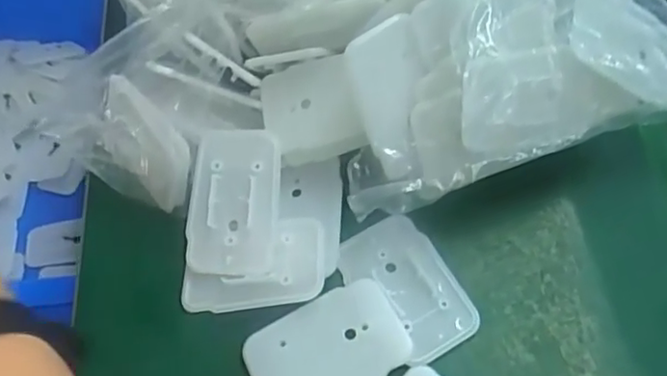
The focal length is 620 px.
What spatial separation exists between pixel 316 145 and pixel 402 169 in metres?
0.052

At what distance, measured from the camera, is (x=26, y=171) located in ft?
1.996

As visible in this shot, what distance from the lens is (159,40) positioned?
0.981ft

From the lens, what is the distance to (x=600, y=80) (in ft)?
0.900

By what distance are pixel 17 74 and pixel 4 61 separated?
2.6cm

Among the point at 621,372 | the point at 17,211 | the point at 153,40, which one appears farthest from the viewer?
the point at 17,211

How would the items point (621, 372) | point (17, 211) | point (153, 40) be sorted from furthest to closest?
point (17, 211) > point (153, 40) > point (621, 372)

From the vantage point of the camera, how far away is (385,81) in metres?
0.278

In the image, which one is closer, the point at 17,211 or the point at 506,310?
the point at 506,310

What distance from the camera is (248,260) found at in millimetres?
290

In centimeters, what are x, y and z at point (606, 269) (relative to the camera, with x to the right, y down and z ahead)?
(12.8, 3.8, 29.2)

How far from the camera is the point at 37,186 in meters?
0.606

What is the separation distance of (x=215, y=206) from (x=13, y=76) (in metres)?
0.466

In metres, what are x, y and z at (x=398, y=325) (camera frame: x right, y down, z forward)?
(0.029, 0.062, 0.281)

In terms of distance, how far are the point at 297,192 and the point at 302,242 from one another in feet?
0.102

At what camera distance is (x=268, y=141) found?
0.967 ft

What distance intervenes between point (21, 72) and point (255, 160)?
47.0cm

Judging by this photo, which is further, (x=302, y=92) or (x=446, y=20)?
(x=302, y=92)

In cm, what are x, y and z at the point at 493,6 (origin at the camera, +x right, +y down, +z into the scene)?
(6.9, -7.8, 26.7)

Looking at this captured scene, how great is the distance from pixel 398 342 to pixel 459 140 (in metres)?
0.093

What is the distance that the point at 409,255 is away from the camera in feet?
0.982

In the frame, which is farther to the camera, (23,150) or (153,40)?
(23,150)

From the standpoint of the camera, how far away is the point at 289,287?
0.285 meters
